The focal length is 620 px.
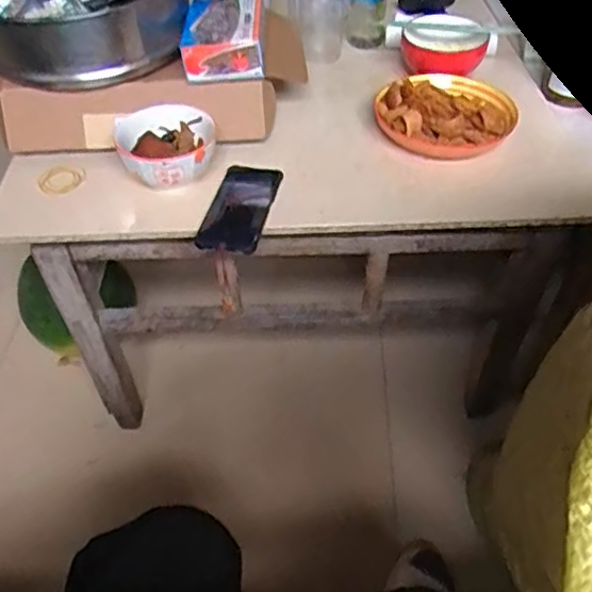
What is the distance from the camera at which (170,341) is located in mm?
1271

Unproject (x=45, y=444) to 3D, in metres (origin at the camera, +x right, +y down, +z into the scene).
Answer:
(-0.478, 0.283, 1.173)

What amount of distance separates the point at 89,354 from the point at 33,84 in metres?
0.404

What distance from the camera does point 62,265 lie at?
840mm

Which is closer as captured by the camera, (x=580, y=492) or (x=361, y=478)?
(x=580, y=492)

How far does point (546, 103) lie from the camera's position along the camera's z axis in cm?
102.0

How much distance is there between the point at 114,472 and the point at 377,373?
20.97 inches

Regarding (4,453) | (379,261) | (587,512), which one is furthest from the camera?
(4,453)

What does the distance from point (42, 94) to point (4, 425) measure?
0.666m

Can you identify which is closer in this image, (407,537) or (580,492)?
(580,492)

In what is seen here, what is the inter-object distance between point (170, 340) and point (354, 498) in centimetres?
48.9

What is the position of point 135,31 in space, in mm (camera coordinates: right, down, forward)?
(-218, -361, 839)

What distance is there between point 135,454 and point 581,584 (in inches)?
42.10

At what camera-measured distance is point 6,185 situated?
842 mm

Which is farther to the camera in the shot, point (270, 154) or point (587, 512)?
point (270, 154)

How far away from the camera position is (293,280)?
1439 mm

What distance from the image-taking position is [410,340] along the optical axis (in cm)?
134.0

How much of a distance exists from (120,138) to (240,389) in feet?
1.804

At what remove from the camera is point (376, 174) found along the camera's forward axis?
33.37 inches

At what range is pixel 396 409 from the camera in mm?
1194

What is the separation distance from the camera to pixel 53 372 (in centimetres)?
127.9

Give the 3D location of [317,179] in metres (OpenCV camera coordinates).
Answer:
(0.030, -0.158, 0.836)

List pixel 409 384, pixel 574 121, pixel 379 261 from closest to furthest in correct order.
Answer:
1. pixel 379 261
2. pixel 574 121
3. pixel 409 384
